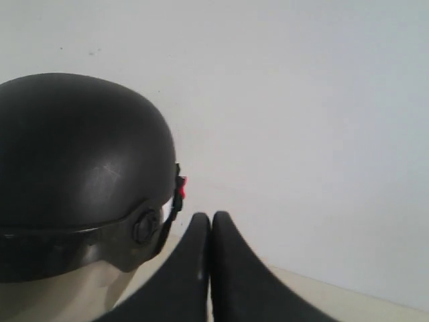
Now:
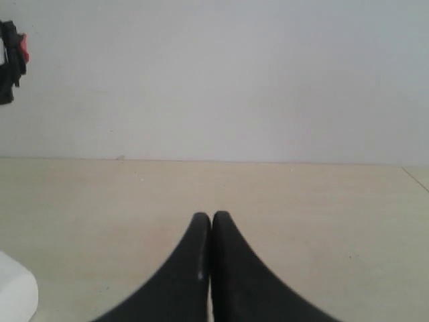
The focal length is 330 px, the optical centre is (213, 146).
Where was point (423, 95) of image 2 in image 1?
out of view
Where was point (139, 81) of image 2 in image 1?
[247, 186]
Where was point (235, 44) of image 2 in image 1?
[342, 174]
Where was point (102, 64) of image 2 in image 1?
[220, 167]
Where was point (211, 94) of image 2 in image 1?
[311, 211]
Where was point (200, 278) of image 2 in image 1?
on the gripper
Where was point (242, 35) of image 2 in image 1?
[350, 167]
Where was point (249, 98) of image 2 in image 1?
[348, 224]
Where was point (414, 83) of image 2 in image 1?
out of view
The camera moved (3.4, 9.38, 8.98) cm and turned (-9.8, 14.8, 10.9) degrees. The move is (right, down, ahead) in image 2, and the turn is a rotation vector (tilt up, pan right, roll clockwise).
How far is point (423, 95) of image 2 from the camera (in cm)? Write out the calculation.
In image 1: out of view, so can't triangulate
Depth ≈ 63.8 cm
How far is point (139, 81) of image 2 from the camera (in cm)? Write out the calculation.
In image 1: (247, 186)
Lens distortion: small
With the camera's turn undone = (247, 186) rotated by (9.8, -14.8, -10.9) degrees = (163, 130)
Shift in y = 130 - 81 = 49 px
Pixels from centre = 130 - 146 = -16 px
Depth = (focal length * move down - pixels from centre * move ahead) / shift = (330 * 9.38 - (-16) * 8.98) / 49 = (3095.4 - (-143.68)) / 49 = 3239.08 / 49 = 66.1 cm
